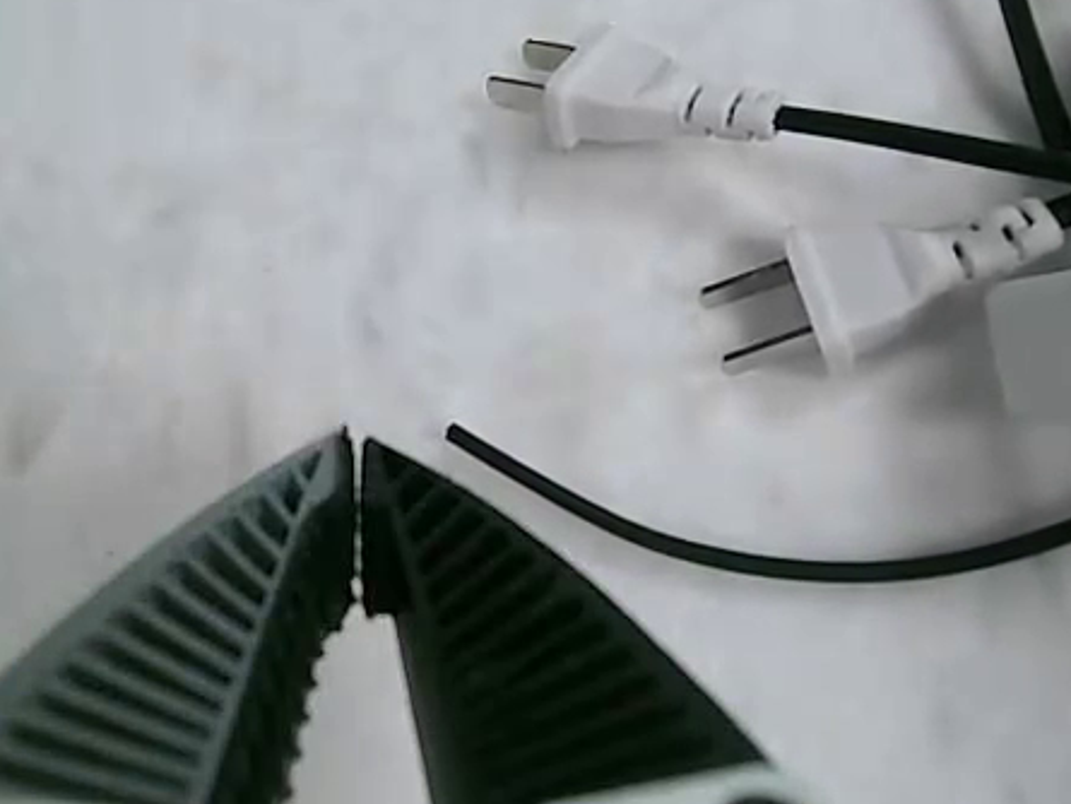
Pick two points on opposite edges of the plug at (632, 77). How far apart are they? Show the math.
Real size ≈ 1.6 cm
Edge pixels: (631, 38), (636, 141)
Size in the image = √((636 − 631)² + (141 − 38)²) = 103 px
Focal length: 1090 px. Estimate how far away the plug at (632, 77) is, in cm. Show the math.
Distance from the camera = focal length × real size / size in the image = 1090 × 1.6 / 103 = 16.9 cm
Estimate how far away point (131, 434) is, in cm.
18.2
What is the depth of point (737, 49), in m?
0.180
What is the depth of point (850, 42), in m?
0.177
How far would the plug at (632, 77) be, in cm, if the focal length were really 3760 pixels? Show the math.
Distance from the camera = focal length × real size / size in the image = 3760 × 1.6 / 103 = 58.4 cm
